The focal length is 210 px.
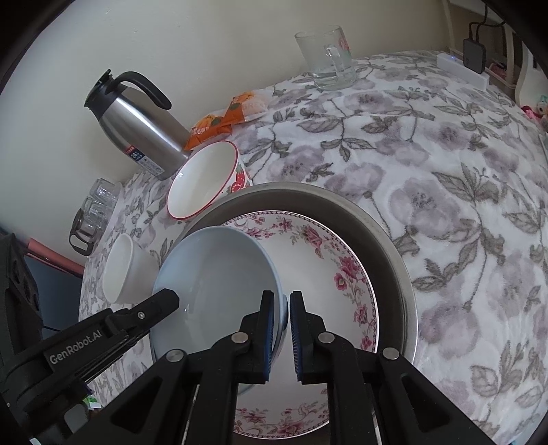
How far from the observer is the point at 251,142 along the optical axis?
11.88 inches

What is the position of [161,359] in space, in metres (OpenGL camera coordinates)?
(-0.043, -0.044, -0.061)

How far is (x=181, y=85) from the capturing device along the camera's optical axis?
361 millimetres

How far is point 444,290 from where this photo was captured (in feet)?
0.44

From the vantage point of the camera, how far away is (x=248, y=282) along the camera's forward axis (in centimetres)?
14.5

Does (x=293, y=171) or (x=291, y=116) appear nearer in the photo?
(x=293, y=171)

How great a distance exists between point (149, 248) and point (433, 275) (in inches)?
16.16

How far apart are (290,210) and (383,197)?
4.01 inches

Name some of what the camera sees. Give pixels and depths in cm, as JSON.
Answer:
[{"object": "floral plate", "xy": [329, 274], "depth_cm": 15.1}, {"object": "tabletop", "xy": [428, 164], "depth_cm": 17.6}, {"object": "round steel tray", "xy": [387, 240], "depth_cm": 11.9}]

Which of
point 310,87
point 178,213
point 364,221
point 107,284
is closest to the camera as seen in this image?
point 364,221

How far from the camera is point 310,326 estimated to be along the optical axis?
0.09m

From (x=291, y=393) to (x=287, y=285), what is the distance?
89 millimetres

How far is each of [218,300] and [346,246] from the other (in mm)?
101

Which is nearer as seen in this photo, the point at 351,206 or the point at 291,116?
the point at 351,206

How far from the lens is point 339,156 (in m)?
0.23

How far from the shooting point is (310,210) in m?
0.15

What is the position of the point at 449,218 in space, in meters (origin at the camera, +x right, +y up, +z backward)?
(0.164, 0.022, -0.151)

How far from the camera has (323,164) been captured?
9.26 inches
